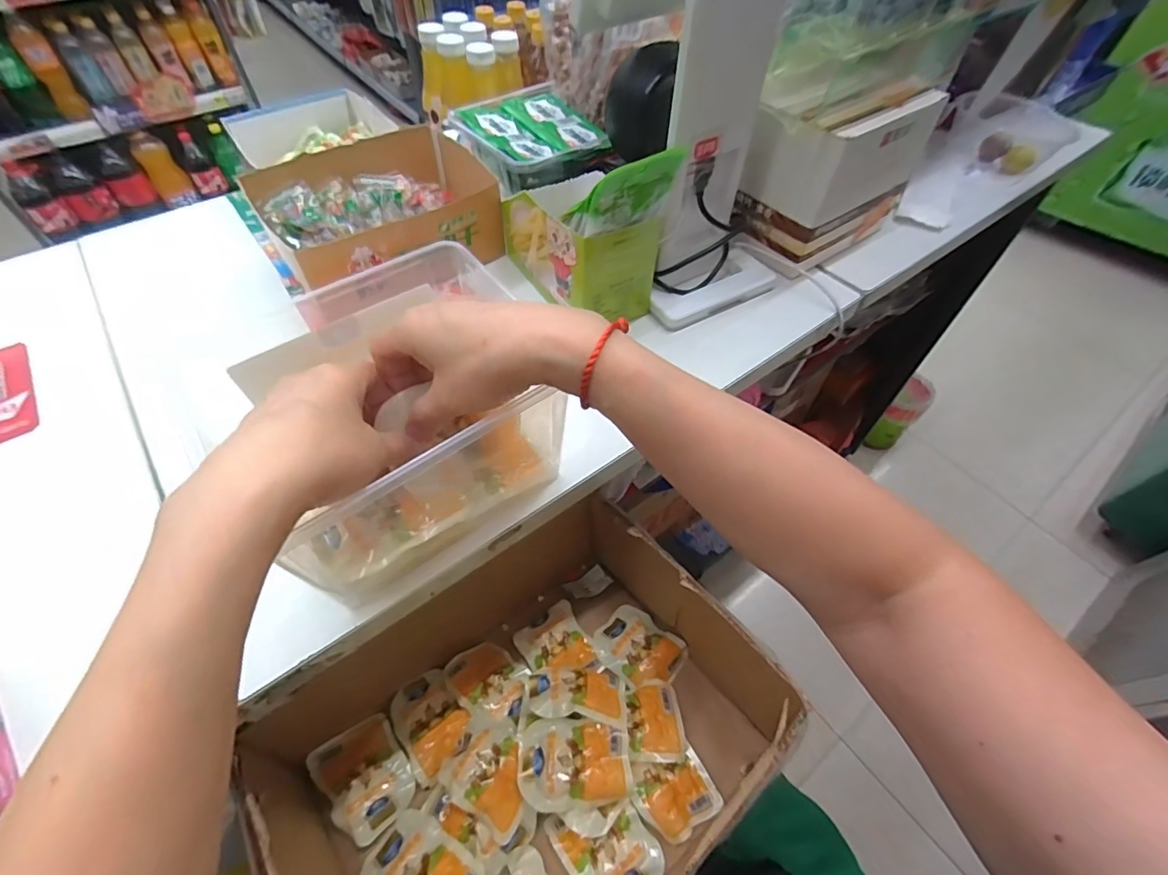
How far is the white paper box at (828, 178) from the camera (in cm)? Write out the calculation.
Edges: (746, 232), (946, 94)
Real span ≈ 24.7 cm
Span in the image = √((946 - 746)² + (232 - 94)²) = 243 px
Focal length ≈ 520 px
Depth = focal length · real span / span in the image = 520 · 24.7 / 243 = 52.9 cm
